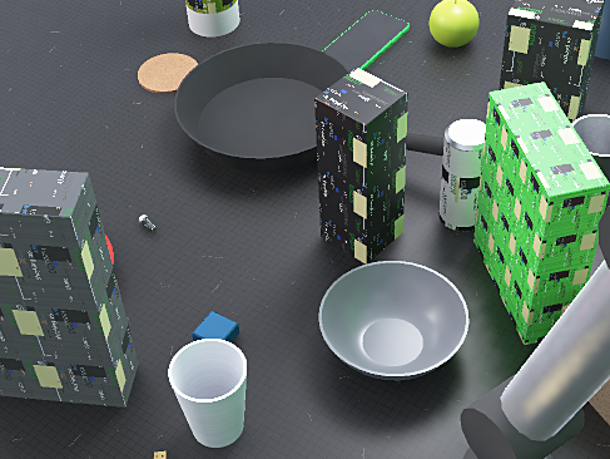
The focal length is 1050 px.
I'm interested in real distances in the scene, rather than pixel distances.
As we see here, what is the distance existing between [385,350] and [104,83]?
1.999ft

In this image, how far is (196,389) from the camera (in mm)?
1052

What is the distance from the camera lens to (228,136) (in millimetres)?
1373

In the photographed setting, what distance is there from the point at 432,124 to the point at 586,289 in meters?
0.684

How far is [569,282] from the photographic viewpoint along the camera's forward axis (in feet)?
3.476

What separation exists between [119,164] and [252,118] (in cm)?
18.7

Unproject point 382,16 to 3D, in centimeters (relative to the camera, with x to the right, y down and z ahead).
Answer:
(11.3, -31.0, 153.7)

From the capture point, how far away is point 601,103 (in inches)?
54.77

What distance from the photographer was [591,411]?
1058mm

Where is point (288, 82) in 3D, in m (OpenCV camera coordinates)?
(-0.023, -0.203, 1.447)

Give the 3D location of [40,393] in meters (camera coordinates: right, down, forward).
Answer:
(-0.276, 0.171, 1.086)

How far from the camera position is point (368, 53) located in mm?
1477

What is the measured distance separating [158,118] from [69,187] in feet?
1.689

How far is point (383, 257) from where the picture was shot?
1216 millimetres

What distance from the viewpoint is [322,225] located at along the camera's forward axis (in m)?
1.226

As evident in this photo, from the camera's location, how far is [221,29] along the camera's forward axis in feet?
5.018
